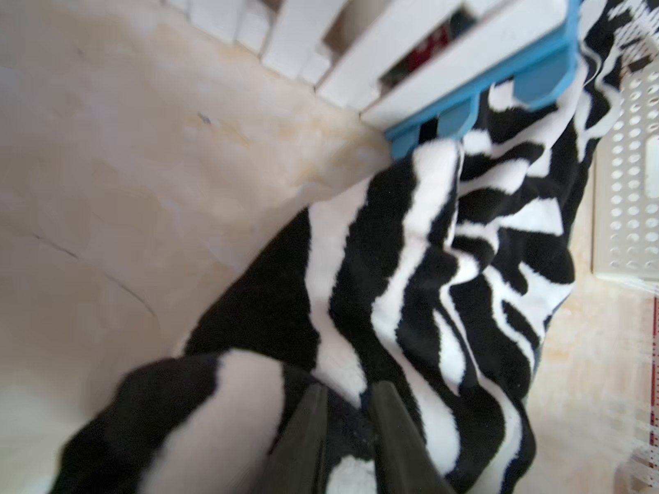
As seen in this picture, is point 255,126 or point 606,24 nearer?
point 255,126

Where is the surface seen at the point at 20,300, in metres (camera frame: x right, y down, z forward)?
(-0.107, 0.017, 0.103)

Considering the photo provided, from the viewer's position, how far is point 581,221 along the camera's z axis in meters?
0.32

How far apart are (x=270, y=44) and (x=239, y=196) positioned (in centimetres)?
6.8

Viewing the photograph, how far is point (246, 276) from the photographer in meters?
0.13

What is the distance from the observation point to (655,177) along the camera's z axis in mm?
281

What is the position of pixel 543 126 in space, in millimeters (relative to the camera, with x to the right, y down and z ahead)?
(181, -95, 222)

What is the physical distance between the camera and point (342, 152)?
16.3 centimetres

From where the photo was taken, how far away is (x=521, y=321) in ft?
0.73

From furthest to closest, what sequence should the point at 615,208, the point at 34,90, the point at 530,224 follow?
1. the point at 615,208
2. the point at 530,224
3. the point at 34,90

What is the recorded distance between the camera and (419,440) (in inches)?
2.67

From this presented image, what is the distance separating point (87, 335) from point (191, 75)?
0.11m

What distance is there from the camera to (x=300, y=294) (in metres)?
0.13

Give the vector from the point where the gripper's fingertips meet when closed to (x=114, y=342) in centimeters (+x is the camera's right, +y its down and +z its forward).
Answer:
(-9.0, -1.4, 1.9)

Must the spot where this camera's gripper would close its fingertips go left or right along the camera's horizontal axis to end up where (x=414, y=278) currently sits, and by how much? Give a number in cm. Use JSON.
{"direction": "right", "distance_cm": 3.9}

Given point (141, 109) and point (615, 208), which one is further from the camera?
point (615, 208)

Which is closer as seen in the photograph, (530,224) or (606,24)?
(530,224)

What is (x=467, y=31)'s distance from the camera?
0.10 m

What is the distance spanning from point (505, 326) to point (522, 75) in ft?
0.58

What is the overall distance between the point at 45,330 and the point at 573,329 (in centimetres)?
42.8

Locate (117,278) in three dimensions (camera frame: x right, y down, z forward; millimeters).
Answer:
(-83, 12, 115)

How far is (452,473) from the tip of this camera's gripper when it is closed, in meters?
0.09

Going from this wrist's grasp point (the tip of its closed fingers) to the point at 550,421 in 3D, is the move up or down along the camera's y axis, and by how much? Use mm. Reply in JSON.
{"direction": "down", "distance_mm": 118}

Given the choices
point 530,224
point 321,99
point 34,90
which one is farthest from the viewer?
point 530,224

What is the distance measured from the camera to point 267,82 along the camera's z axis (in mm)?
144

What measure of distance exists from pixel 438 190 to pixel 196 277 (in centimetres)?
12.0
